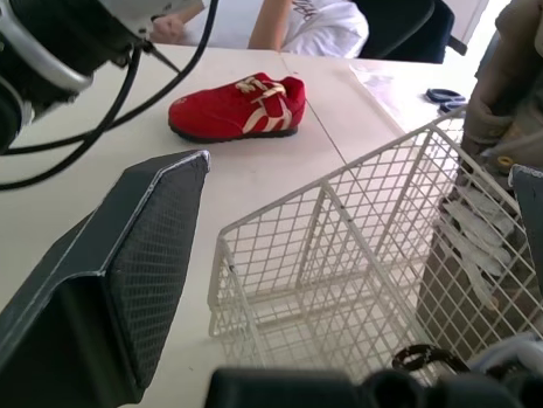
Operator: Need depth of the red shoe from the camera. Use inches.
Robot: 20.8
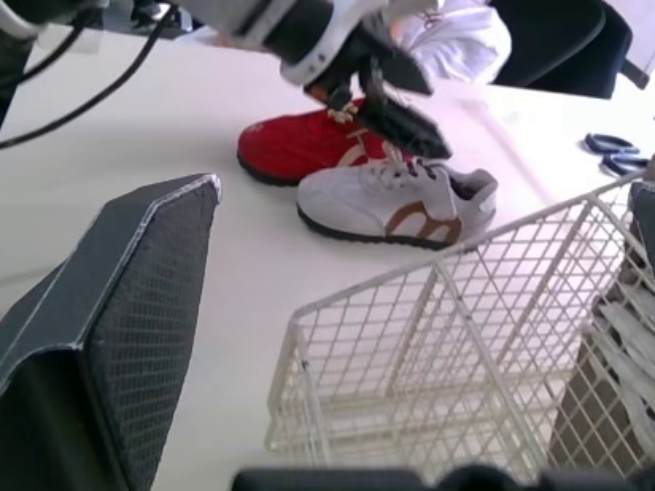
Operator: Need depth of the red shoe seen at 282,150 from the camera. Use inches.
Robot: 20.8
